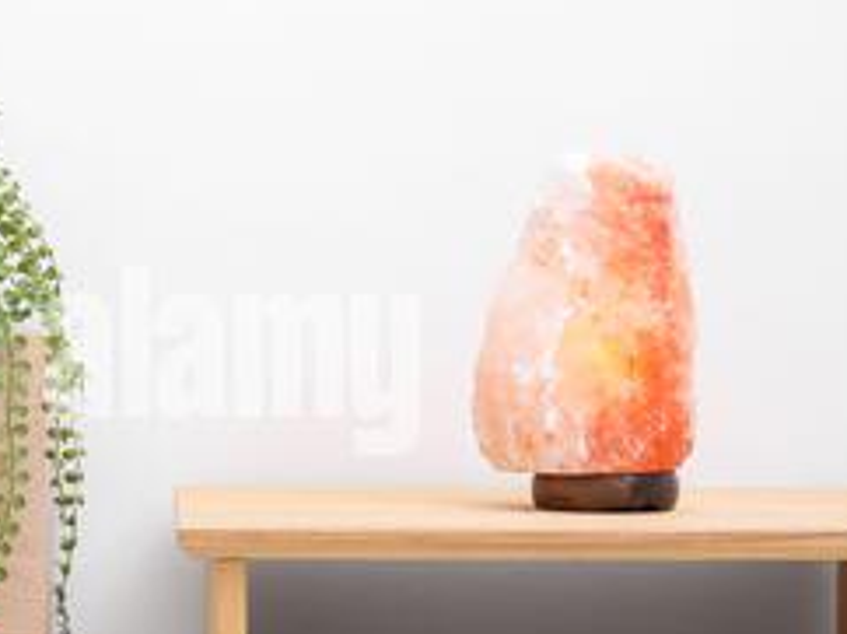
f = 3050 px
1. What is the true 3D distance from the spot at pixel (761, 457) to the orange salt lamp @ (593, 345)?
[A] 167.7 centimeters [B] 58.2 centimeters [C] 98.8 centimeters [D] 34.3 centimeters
D
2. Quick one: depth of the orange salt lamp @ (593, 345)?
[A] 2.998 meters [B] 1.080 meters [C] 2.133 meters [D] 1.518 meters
C
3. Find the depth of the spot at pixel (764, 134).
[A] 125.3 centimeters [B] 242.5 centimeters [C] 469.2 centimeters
B
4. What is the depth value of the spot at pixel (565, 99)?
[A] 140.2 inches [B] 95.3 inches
B
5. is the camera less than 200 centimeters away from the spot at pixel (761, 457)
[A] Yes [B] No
B
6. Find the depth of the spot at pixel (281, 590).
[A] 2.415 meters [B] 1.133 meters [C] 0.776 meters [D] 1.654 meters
A
